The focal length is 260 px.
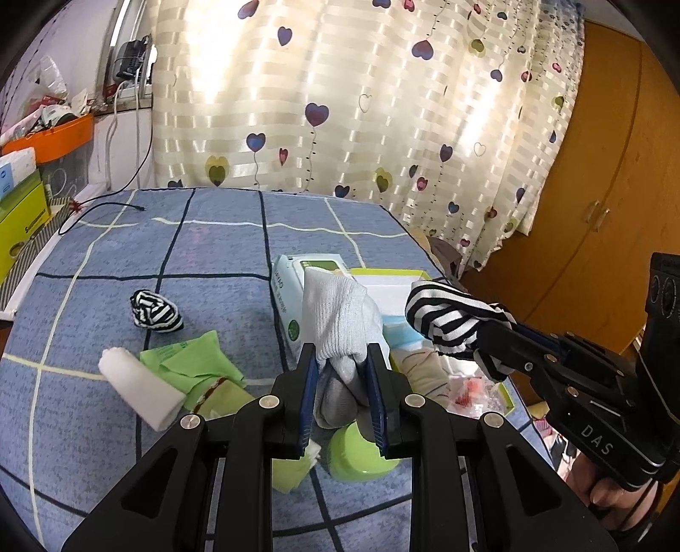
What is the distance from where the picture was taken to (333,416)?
112mm

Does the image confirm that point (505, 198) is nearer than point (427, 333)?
No

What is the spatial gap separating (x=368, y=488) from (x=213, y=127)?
691 mm

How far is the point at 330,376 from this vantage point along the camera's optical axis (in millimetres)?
112

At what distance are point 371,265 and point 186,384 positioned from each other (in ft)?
1.18

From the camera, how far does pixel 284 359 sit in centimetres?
28.1

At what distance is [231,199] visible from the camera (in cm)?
51.4

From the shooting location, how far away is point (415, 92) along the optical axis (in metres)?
0.54

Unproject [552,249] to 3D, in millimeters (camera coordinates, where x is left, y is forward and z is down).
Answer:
(-835, 756, -138)

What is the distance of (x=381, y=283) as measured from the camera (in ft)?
1.40

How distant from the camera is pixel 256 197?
1.796 ft

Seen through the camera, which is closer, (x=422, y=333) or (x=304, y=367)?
(x=304, y=367)

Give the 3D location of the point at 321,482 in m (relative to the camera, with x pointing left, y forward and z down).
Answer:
(0.016, 0.189, 0.181)

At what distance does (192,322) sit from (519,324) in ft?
1.06

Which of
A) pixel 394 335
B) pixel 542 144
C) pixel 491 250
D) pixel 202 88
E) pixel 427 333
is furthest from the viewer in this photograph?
pixel 491 250

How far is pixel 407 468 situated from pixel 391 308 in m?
0.24

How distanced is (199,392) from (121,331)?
141 mm

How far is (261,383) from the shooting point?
0.25 metres

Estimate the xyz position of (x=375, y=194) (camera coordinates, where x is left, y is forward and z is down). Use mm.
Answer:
(-117, 782, -285)

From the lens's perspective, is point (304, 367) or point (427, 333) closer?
point (304, 367)

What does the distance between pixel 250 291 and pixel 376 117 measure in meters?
0.56

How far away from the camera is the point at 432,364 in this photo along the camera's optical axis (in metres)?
0.27

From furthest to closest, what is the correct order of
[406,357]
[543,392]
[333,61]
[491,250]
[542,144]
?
[491,250] > [542,144] > [333,61] > [406,357] > [543,392]
